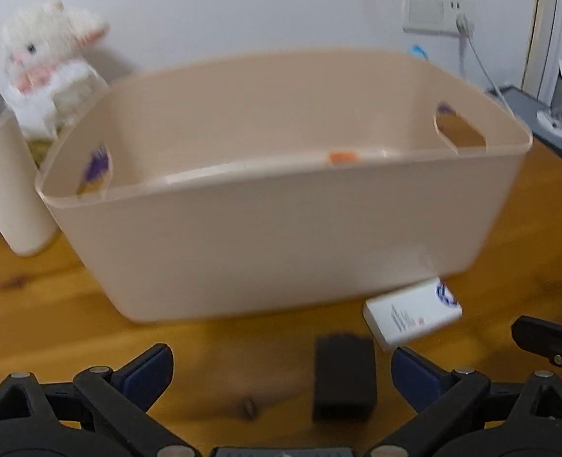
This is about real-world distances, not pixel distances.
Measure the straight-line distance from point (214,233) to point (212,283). About 4.2 cm
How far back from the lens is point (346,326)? About 22.7 cm
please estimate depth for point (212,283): About 20.2 cm
